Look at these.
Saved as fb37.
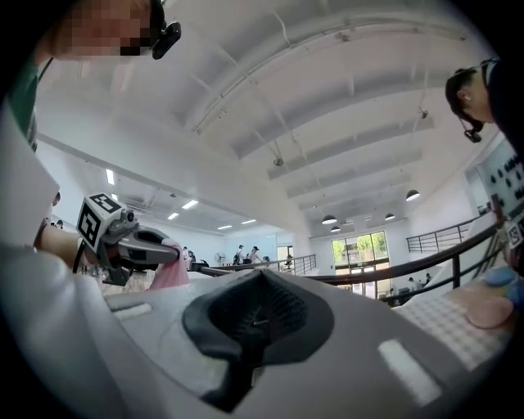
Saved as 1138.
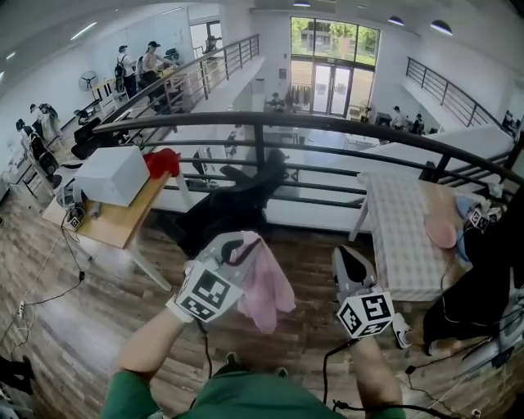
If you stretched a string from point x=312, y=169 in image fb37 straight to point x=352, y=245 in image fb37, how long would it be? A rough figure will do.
approx. 6.3 m

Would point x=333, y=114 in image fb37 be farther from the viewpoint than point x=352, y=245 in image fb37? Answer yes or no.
no

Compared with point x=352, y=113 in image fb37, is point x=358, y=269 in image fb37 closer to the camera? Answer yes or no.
no

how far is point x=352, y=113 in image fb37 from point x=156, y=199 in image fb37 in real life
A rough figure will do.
approx. 7.9 m

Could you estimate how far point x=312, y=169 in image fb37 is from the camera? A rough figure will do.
approx. 4.1 m

